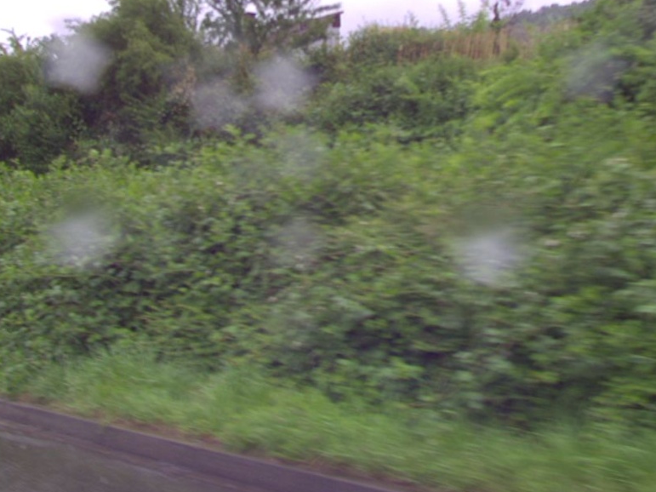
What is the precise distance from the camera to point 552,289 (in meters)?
5.01

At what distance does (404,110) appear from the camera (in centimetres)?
1561

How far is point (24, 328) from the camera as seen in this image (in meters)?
8.77

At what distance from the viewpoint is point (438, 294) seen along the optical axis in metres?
5.69

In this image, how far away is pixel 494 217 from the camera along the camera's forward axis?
665cm

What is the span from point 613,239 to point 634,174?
484 mm

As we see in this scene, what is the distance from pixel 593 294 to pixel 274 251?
2763 mm

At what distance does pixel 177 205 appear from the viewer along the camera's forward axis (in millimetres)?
8651

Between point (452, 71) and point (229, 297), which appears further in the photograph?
point (452, 71)

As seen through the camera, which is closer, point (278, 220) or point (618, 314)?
point (618, 314)

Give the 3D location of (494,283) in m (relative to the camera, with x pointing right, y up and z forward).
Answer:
(1.09, -0.23, 5.63)

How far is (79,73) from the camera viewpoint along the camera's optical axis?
18.9m

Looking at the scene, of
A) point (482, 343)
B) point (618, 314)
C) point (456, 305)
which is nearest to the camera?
point (618, 314)

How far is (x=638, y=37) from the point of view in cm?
1247

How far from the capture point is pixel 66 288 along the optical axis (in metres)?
8.58

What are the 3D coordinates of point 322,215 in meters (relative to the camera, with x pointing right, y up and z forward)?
(-0.06, 0.27, 7.67)

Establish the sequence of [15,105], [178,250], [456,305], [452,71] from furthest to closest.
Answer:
[15,105] > [452,71] > [178,250] > [456,305]

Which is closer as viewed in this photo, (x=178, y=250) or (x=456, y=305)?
(x=456, y=305)

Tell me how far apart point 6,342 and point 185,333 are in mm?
2091

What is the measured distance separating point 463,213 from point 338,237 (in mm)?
1088

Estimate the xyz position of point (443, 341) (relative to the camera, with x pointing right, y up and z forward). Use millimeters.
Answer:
(775, -622, 5766)

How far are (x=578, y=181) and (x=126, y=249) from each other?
4.22 metres

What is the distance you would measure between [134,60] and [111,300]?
11.1 meters
